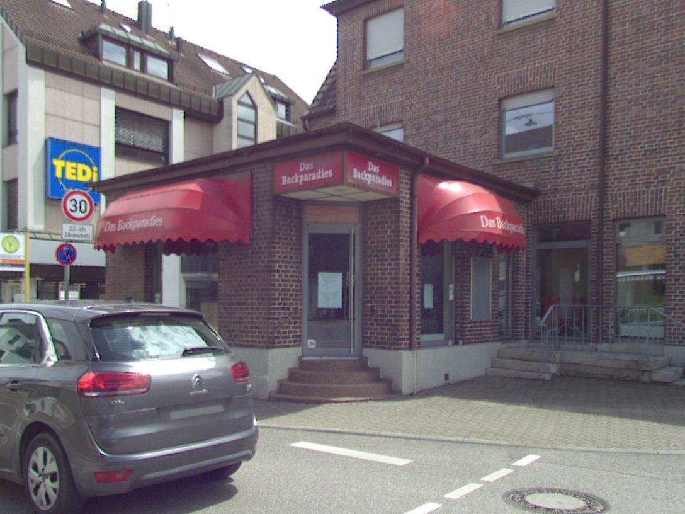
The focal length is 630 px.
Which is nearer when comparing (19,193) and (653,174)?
(653,174)

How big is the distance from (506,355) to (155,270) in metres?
7.32

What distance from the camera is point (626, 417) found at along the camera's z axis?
8439 millimetres

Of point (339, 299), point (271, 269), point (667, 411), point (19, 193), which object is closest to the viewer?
point (667, 411)

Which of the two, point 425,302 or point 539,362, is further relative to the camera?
point 539,362

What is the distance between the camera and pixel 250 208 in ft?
34.1

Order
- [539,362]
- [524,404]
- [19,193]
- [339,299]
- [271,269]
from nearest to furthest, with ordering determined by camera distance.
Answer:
[524,404], [271,269], [339,299], [539,362], [19,193]

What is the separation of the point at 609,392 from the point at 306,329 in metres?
5.13

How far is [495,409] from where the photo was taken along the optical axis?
29.7 feet

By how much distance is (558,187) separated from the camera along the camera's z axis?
14077 millimetres

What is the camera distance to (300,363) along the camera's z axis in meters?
4.54

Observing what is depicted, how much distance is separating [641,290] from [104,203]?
43.0ft

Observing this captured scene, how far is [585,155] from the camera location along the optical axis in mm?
13756

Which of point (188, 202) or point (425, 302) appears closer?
point (188, 202)

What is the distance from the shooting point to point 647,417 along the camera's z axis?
27.7 ft

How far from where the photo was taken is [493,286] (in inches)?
515

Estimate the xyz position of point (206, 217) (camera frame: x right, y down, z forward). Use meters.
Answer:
(-2.21, -0.63, 10.05)

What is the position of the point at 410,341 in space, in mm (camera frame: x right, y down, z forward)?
(1123, 1373, 10540)

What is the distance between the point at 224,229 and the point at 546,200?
761 centimetres

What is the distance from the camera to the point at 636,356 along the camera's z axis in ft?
40.2

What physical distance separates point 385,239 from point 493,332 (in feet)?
12.7

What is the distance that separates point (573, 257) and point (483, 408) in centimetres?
1063

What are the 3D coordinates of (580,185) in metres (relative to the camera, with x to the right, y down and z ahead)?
(4.99, -1.45, 13.78)
